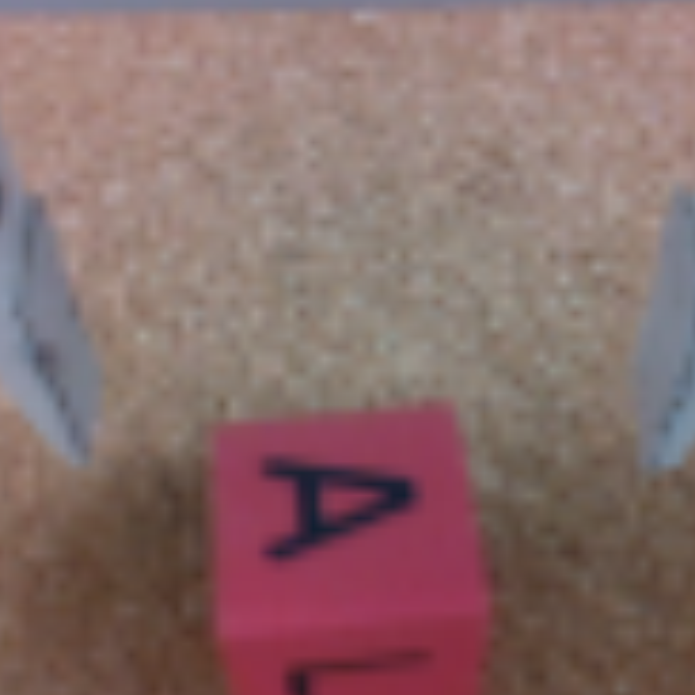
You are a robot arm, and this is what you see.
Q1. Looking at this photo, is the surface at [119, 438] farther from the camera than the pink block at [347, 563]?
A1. yes

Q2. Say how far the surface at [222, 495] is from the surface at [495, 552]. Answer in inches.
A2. 2.3 in

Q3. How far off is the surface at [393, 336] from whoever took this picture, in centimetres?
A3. 22.7 cm

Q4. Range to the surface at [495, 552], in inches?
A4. 7.7 in

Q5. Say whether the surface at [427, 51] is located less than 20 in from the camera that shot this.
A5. yes

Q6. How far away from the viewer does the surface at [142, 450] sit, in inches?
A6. 8.3 in

